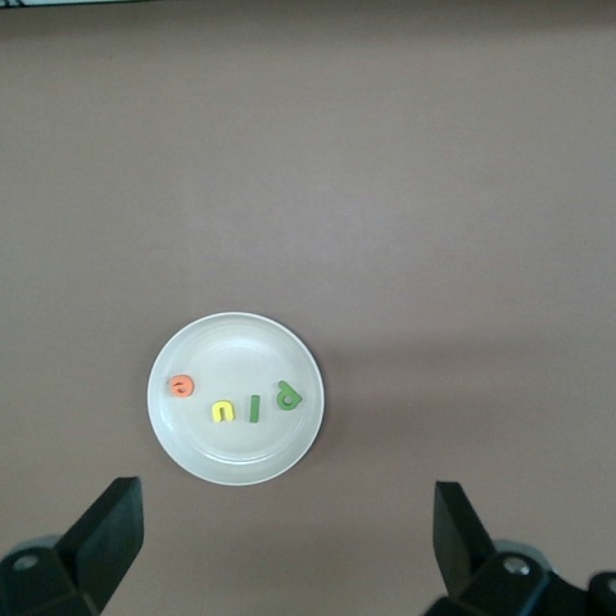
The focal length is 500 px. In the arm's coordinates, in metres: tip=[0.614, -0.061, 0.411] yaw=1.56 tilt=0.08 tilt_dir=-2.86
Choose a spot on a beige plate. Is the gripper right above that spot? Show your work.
Beige plate: pixel (236, 452)
Where the gripper would land: (321, 348)
Gap right in the image ≈ -0.100 m
Gap up in the image ≈ -0.120 m
Image right, in the arm's axes = (cos(yaw), sin(yaw)) = (cos(1.56), sin(1.56)) = (0.011, 1.000)
Image up, in the arm's axes = (-sin(yaw), cos(yaw)) = (-1.000, 0.011)
Move = gap right × image right + gap up × image up = -0.100 × (0.011, 1.000) + (-0.120) × (-1.000, 0.011) = (0.119, -0.101) m
Goal = tip + move = (0.614, -0.061) + (0.119, -0.101) = (0.733, -0.162) m
Distance to move = √(0.119² + (-0.101)²) = 0.156 m
Lined up (within 0.02 m)? 0.156 ≥ 0.02, so no
